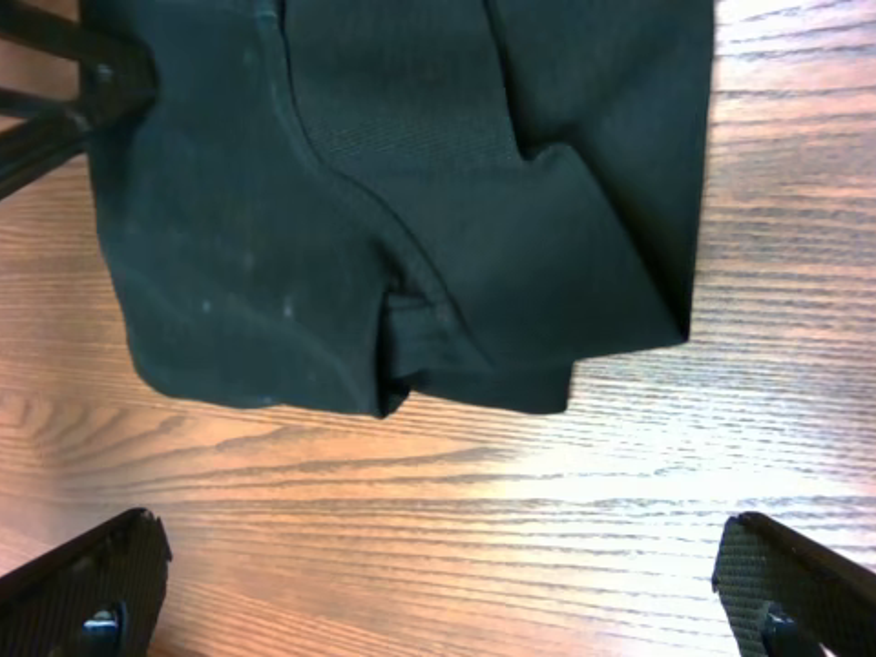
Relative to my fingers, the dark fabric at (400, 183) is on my left.
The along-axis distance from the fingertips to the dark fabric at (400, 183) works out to fourteen centimetres.
